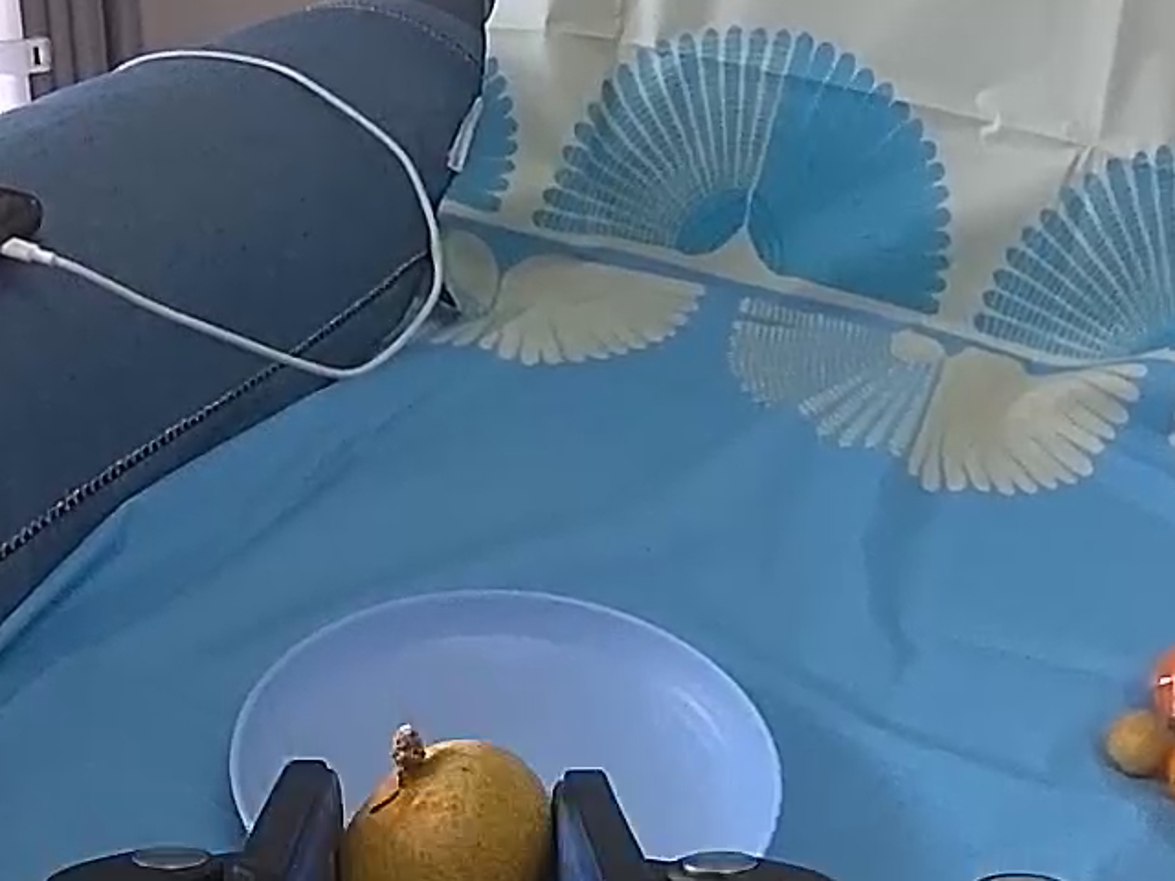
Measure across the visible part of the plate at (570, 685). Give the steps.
Physical size ~ 19.8 cm
Edges: (249, 696), (772, 738)
Size in pixels = sqrt((772 - 249)**2 + (738 - 696)**2) = 525 px
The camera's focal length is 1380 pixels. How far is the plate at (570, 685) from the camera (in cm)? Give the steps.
Depth = focal length * physical size / size in pixels = 1380 * 19.8 / 525 = 52.0 cm
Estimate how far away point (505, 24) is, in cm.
86.1
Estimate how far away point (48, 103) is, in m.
0.705
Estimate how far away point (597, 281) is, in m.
0.876
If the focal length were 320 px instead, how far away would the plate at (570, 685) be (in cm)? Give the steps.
Depth = focal length * physical size / size in pixels = 320 * 19.8 / 525 = 12.1 cm
